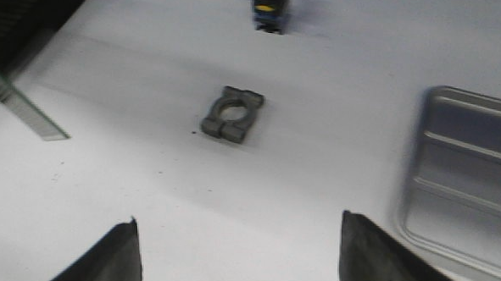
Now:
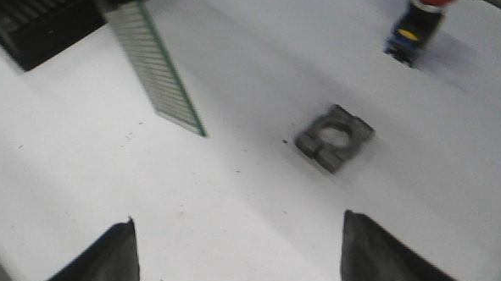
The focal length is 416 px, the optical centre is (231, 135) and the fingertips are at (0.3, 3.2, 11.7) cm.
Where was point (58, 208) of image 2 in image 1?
[10, 263]
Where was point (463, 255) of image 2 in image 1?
[370, 171]
